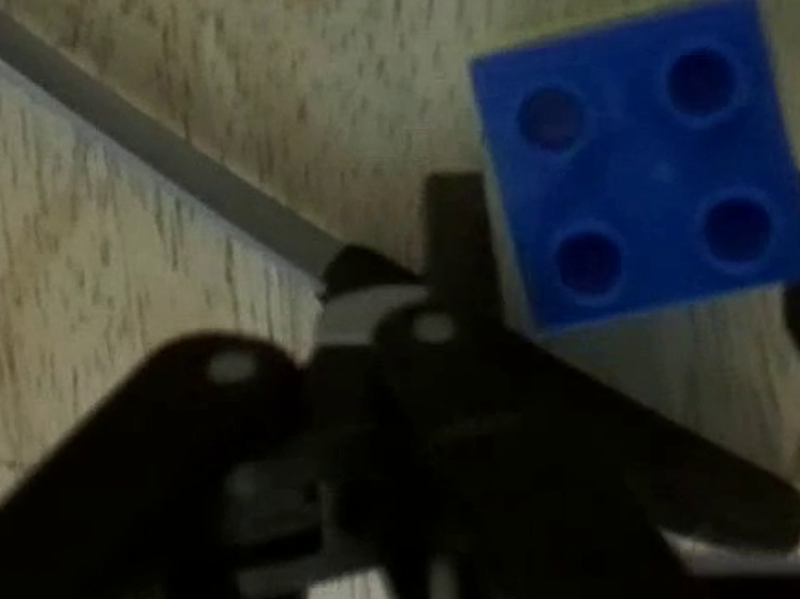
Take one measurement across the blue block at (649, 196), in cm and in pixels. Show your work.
Actual size ~ 3.2 cm
Edge pixels: (609, 23), (676, 306)
Apparent size = sqrt((676 - 609)**2 + (306 - 23)**2) = 291 px
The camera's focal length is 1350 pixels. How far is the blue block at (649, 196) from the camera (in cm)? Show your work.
Depth = focal length * actual size / apparent size = 1350 * 3.2 / 291 = 14.8 cm
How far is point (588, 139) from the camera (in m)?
0.15
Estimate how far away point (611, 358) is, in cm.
18.8
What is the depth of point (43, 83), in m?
0.19
